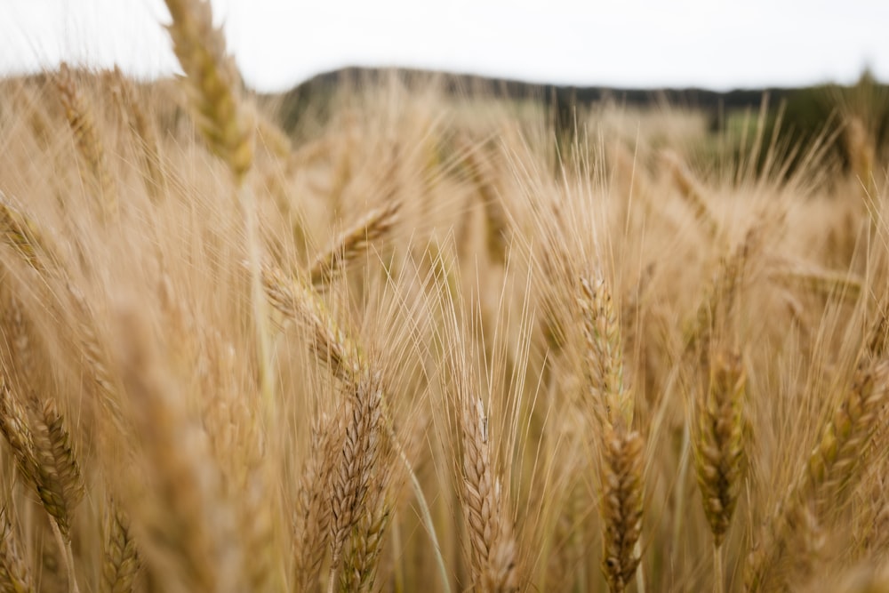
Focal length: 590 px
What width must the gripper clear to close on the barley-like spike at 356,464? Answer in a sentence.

Measured across, the barley-like spike at 356,464 comes to 0.013 m.

